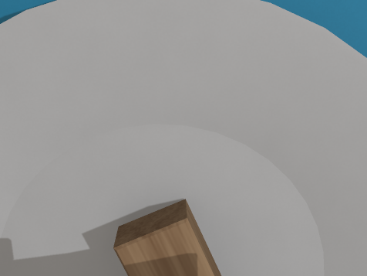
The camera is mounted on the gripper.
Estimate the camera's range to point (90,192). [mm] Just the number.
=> 197
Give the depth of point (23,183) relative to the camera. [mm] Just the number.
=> 195
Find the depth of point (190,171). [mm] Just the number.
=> 196
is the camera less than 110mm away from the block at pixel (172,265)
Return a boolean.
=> False
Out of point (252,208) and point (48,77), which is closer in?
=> point (48,77)
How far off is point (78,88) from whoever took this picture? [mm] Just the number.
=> 178
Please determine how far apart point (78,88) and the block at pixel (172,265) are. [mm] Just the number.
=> 81
